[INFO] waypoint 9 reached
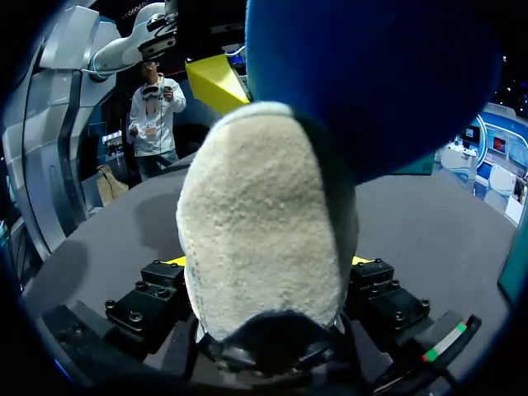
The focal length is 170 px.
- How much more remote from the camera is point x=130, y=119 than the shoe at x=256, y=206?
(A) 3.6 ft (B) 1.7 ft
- (A)
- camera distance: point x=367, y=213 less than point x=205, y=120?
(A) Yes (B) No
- (A)
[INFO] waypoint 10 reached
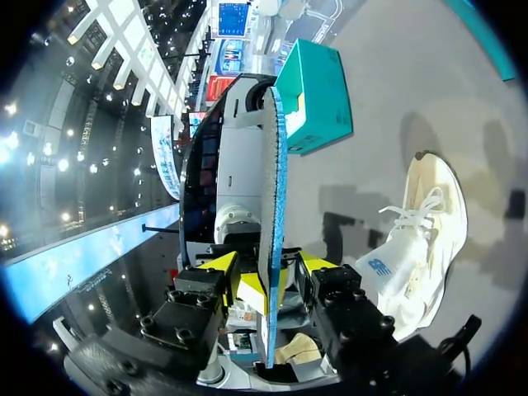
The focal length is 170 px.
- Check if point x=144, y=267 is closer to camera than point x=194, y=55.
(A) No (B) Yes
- (B)
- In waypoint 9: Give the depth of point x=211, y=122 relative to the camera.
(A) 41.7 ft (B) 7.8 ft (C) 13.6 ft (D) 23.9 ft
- (B)
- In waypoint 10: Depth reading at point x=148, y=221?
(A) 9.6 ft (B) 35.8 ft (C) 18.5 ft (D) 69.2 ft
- (C)
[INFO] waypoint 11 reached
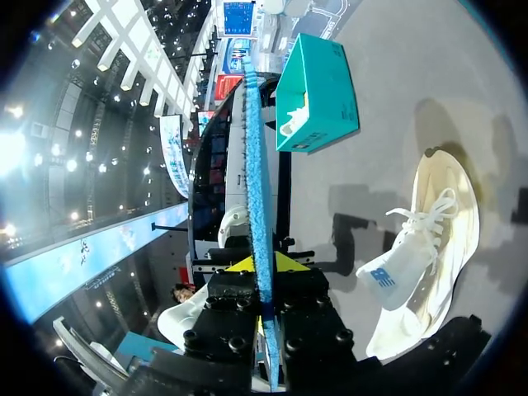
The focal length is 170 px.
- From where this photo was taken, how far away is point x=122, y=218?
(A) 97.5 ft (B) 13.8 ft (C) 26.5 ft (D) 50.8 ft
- (B)
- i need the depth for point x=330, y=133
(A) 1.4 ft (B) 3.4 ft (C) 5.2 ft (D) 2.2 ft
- (A)
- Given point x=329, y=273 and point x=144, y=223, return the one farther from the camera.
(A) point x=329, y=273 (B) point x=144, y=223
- (B)
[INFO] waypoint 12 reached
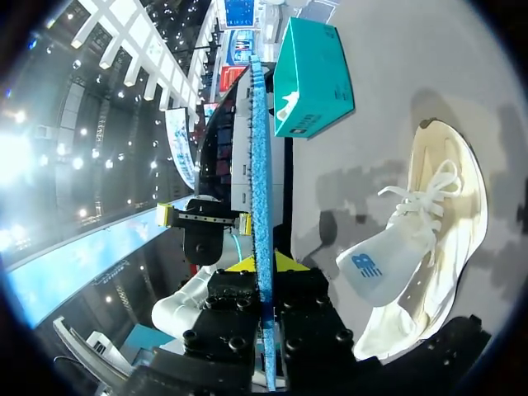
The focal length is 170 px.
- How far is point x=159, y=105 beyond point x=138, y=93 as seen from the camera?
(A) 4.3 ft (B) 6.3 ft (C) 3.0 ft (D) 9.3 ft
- (A)
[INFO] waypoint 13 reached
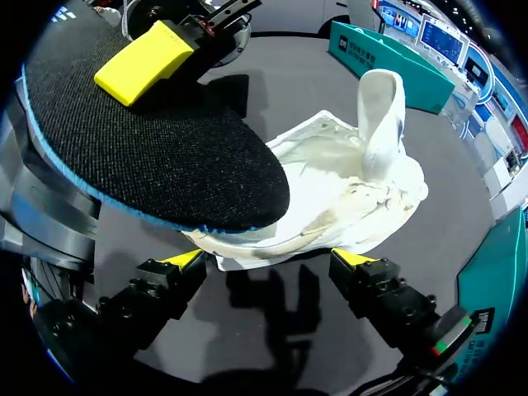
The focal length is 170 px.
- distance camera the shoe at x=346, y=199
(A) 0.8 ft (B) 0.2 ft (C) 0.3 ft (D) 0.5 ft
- (C)
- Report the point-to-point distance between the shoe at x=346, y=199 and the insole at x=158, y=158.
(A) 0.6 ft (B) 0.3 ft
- (B)
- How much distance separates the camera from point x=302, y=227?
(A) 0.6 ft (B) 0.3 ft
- (B)
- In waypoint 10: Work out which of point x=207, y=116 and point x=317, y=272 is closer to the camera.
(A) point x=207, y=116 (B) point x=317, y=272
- (B)
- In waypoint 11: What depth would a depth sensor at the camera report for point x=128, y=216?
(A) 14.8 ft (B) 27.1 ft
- (A)
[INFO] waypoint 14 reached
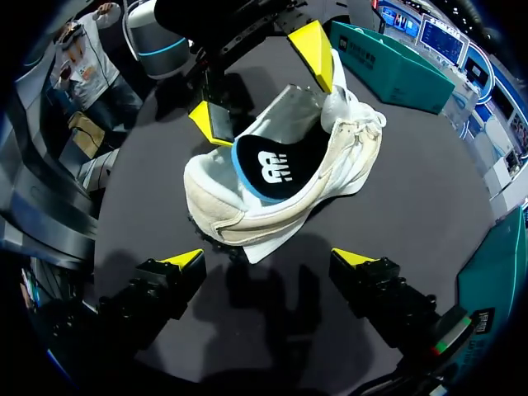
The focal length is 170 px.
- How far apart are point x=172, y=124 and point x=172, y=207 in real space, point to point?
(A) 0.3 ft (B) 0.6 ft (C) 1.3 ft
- (B)
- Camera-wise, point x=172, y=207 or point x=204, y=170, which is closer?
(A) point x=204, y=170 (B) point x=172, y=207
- (A)
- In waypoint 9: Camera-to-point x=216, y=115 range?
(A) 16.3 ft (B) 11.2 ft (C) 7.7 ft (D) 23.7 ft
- (C)
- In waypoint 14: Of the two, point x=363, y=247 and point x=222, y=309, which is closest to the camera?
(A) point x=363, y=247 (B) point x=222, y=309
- (B)
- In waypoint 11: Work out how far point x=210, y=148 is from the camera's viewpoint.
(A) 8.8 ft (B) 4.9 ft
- (A)
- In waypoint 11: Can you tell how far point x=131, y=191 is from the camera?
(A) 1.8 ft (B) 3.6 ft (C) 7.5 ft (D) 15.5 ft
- (D)
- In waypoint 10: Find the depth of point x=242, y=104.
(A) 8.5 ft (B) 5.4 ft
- (A)
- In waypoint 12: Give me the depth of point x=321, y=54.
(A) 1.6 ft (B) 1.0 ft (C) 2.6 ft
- (B)
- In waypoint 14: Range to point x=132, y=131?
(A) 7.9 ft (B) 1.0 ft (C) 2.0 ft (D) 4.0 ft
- (B)
